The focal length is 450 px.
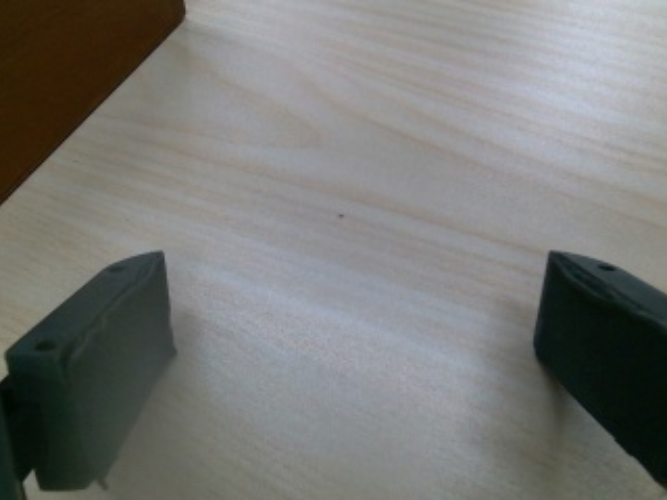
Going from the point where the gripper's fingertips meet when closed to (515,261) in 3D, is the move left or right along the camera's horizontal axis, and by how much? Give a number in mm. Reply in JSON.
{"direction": "right", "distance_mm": 41}

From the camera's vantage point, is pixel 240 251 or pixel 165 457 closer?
pixel 165 457

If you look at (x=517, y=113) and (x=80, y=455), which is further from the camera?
(x=517, y=113)

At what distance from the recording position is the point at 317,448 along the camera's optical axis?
91mm

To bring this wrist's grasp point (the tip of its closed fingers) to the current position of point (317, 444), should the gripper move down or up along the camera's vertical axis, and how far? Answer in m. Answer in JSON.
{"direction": "down", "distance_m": 0.033}

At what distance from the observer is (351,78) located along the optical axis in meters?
0.142

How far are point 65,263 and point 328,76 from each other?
0.304ft

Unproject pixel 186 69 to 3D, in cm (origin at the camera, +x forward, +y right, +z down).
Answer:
(14.3, -4.7, -5.8)

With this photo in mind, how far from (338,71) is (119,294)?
4.05 inches

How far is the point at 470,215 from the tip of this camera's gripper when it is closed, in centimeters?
3.5

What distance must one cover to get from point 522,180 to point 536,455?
0.069 metres

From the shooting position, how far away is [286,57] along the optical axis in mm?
146

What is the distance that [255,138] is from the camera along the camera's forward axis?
0.424ft

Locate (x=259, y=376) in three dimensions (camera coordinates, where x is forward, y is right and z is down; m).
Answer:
(0.098, -0.016, 0.027)

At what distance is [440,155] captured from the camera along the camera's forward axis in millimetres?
128

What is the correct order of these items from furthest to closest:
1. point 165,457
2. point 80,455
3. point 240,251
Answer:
1. point 240,251
2. point 165,457
3. point 80,455

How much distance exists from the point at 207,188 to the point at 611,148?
0.114 meters

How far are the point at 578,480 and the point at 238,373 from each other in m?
0.071

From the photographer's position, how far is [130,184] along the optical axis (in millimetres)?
121

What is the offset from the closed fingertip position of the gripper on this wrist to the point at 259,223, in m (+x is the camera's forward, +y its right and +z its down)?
(0.003, -0.023, -0.013)

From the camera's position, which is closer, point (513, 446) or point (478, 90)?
point (513, 446)

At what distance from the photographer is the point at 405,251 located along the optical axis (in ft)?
0.372

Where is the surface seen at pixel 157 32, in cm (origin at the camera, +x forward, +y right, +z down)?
(14.6, -5.8, -7.2)

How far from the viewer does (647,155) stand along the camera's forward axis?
0.431 ft

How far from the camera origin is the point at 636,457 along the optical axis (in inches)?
2.62

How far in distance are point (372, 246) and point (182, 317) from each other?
0.159ft

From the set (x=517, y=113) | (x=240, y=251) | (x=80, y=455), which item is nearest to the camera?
(x=80, y=455)
